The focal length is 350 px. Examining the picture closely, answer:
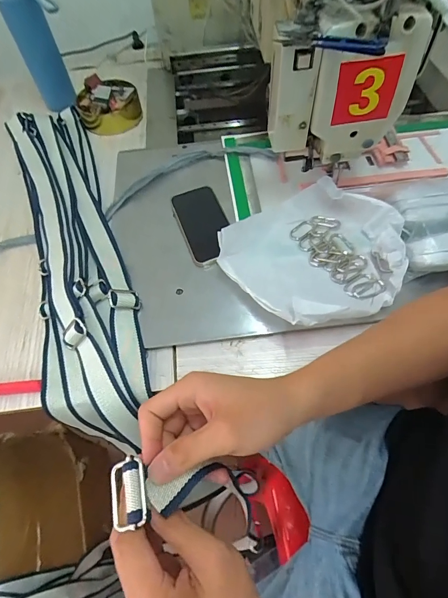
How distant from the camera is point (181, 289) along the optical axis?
495mm

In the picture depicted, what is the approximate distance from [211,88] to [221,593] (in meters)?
0.813

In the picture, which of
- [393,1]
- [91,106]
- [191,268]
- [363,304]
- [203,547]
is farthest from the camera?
[91,106]

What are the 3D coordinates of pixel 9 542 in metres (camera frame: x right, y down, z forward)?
(-0.402, 0.458, 0.656)

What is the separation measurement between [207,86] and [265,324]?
1.857 feet

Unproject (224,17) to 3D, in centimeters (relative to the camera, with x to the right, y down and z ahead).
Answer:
(0.2, -49.8, 61.9)

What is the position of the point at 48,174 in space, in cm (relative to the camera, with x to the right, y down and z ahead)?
(-30.2, -21.4, 60.1)

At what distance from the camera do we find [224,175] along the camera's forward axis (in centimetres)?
59.5

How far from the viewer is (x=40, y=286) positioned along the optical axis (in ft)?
1.695

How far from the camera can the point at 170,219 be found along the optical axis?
560mm

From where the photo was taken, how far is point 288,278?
491 mm

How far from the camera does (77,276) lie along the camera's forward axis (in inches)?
18.62

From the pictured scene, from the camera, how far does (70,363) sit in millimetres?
448

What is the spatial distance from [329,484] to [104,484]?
0.630 metres

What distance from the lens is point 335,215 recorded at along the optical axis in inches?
20.57

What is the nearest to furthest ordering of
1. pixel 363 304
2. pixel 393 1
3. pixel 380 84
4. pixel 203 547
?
pixel 203 547 → pixel 393 1 → pixel 380 84 → pixel 363 304

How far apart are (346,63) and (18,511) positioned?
3.010 ft

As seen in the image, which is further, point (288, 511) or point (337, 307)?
point (288, 511)

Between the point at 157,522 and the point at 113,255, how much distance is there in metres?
0.360

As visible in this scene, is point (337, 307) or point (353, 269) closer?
point (337, 307)

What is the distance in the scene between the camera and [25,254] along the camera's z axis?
55.1 centimetres

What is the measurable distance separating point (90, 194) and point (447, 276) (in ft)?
1.818

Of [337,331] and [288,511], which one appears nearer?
[337,331]
